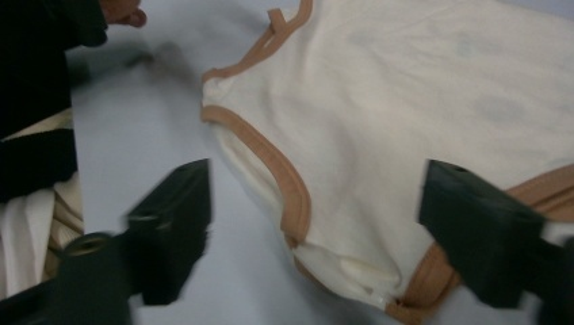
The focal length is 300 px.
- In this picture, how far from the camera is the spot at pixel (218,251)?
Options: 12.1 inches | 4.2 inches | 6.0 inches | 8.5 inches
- 6.0 inches
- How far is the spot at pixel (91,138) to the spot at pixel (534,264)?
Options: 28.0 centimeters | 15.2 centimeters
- 28.0 centimeters
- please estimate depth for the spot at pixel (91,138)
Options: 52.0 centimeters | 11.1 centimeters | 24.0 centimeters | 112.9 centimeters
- 24.0 centimeters
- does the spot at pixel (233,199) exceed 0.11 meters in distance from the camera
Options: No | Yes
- Yes
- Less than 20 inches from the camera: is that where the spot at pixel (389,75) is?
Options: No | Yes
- Yes
